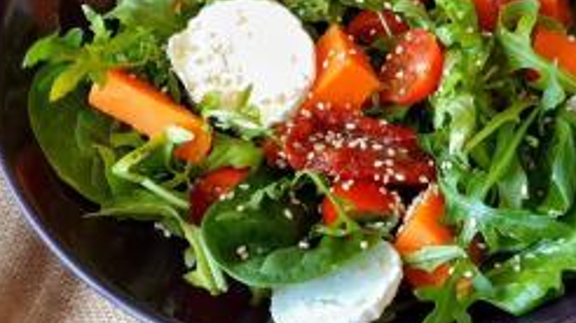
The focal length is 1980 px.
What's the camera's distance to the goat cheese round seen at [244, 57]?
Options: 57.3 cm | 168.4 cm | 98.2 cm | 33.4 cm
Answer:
57.3 cm
